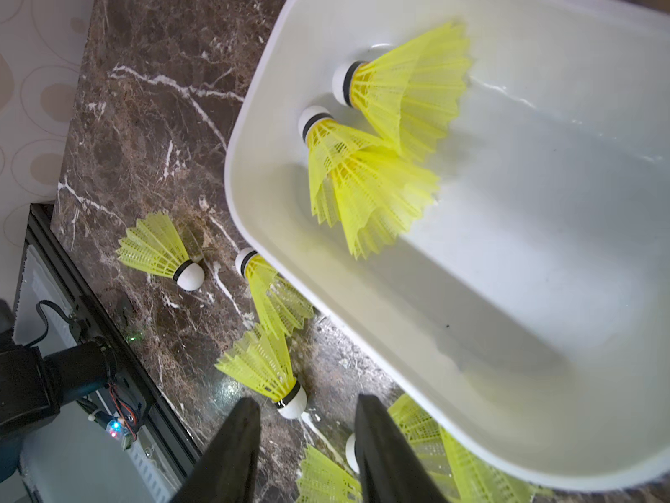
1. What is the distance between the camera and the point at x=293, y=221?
Around 0.220 m.
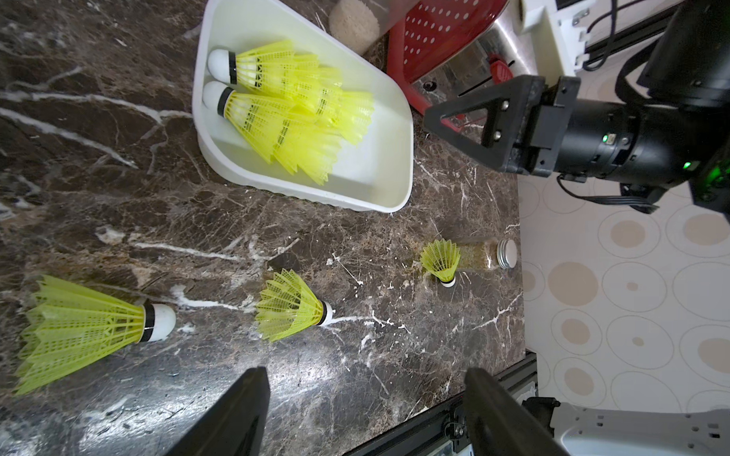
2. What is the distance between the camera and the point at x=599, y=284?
Around 0.644 m.
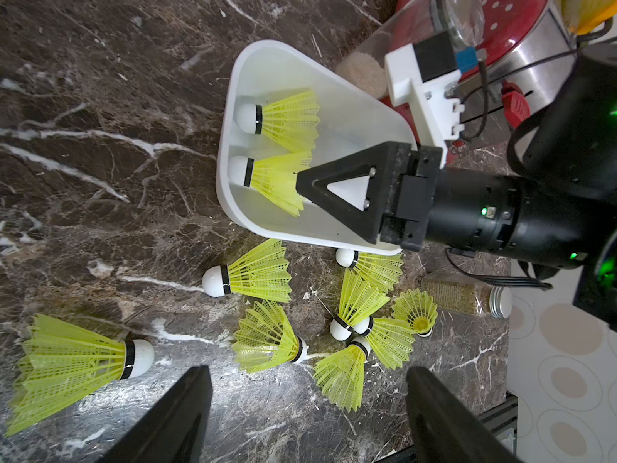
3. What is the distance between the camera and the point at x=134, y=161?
Around 0.221 m.
